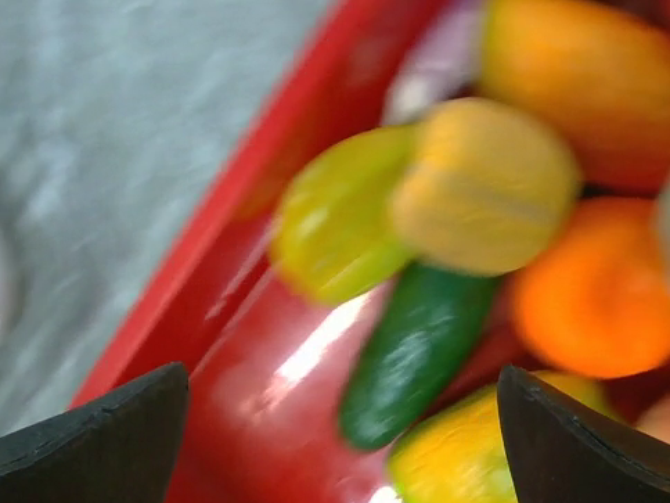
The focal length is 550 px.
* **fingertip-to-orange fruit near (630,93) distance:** 0.138 metres
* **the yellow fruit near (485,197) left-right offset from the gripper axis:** Right: 0.047 metres
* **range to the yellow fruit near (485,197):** 0.180 metres
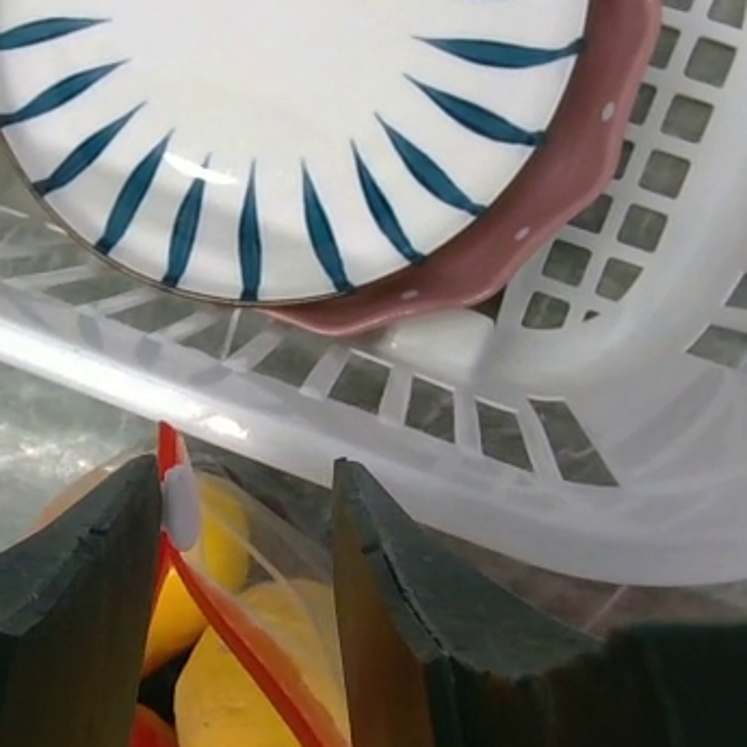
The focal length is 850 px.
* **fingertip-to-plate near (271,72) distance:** 0.179 metres
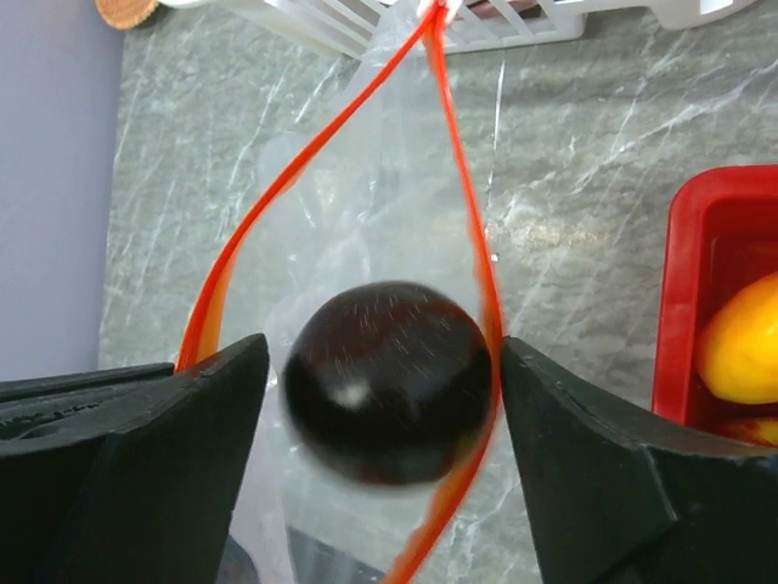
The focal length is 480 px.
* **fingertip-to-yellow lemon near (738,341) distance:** 0.170 metres
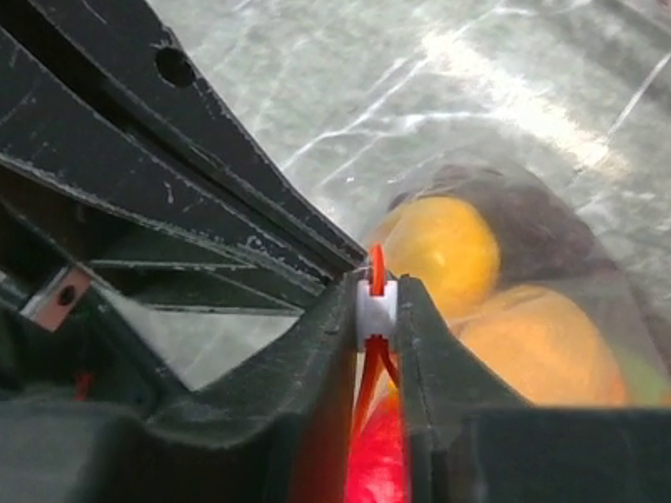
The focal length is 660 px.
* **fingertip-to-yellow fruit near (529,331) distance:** 0.069 metres
